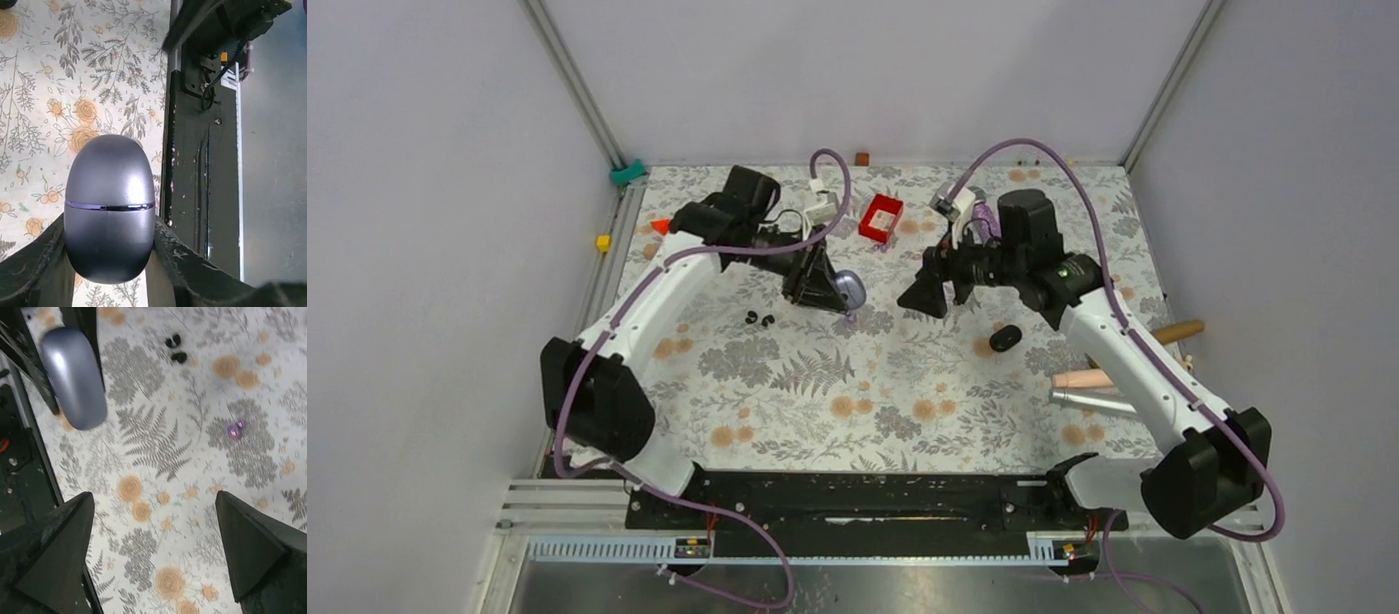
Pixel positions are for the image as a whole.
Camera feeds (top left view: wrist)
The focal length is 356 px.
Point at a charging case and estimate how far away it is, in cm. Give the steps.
Position in the image: (109, 181)
Opposite edges: (109, 134), (109, 283)
Apparent span = 283 − 134 = 149 px
Real span ≈ 4.5 cm
Depth = focal length × real span ÷ apparent span = 356 × 4.5 ÷ 149 = 10.8 cm
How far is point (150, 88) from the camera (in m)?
0.487
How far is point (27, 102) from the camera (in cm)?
39.7
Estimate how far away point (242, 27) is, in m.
0.467
